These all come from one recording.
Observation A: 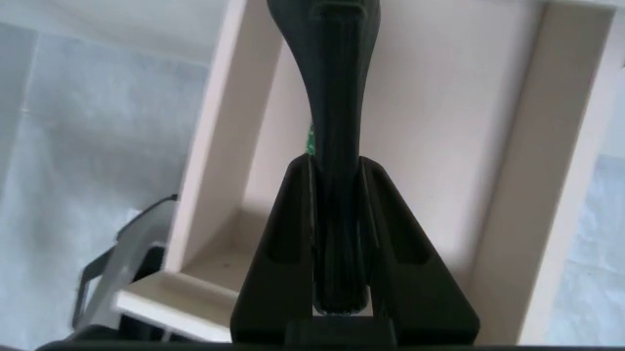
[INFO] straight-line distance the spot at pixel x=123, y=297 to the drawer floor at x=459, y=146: 42.7 cm
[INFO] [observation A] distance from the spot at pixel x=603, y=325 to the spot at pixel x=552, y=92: 70.7 cm
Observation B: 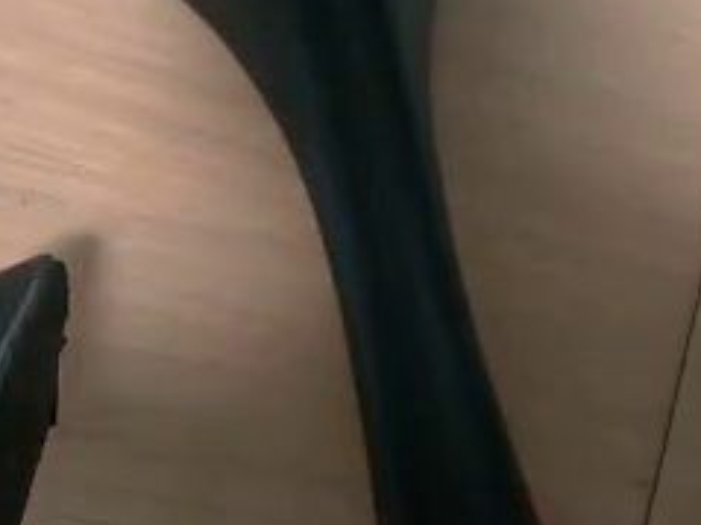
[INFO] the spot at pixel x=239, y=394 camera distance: 14.1 cm
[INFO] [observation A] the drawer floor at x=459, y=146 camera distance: 42.4 cm
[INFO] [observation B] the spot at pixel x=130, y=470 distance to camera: 13.8 cm
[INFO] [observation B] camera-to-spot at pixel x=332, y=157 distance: 13.3 cm
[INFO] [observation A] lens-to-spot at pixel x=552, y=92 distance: 33.0 cm
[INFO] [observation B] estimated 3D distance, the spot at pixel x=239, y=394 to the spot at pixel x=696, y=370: 6.9 cm
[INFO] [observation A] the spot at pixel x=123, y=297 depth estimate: 30.3 cm
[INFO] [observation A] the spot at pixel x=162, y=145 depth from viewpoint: 93.8 cm
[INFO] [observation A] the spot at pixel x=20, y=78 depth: 94.5 cm
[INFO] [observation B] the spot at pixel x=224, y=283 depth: 14.6 cm
